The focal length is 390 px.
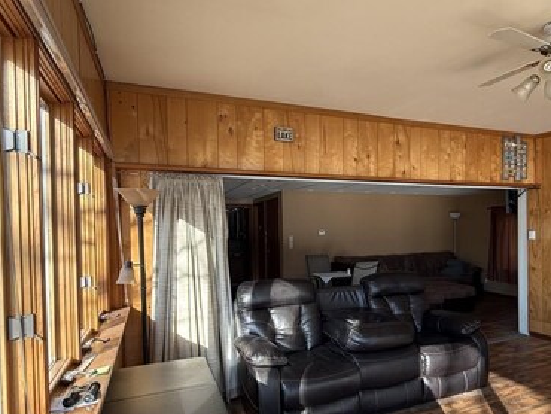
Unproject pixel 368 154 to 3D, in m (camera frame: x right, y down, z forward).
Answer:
(1.02, -0.55, 4.09)

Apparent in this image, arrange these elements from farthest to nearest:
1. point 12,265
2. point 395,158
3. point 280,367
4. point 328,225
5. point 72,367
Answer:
point 328,225, point 395,158, point 280,367, point 72,367, point 12,265

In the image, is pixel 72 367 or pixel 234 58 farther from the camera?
pixel 234 58

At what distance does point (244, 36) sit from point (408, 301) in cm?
280

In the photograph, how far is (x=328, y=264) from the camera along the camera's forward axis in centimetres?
744

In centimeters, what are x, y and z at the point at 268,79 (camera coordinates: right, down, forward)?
(-2, -99, 322)

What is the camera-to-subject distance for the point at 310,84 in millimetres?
3264

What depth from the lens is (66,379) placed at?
5.78 feet

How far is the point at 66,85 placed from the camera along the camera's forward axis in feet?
6.53

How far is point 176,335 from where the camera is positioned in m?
3.41

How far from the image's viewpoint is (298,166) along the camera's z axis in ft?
12.6

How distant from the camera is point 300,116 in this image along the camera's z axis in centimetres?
388

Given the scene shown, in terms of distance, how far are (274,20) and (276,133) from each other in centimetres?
153

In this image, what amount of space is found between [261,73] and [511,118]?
2.83 meters

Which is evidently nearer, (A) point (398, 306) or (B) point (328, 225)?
(A) point (398, 306)

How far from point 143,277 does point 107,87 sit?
1569mm

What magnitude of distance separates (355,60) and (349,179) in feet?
4.92

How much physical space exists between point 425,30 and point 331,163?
177cm

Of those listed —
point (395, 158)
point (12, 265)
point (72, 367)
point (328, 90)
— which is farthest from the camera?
point (395, 158)

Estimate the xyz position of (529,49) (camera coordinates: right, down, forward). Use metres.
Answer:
(1.62, -0.99, 2.35)

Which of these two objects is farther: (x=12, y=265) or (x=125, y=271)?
(x=125, y=271)

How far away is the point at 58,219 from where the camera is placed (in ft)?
6.27

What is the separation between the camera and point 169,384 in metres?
2.06
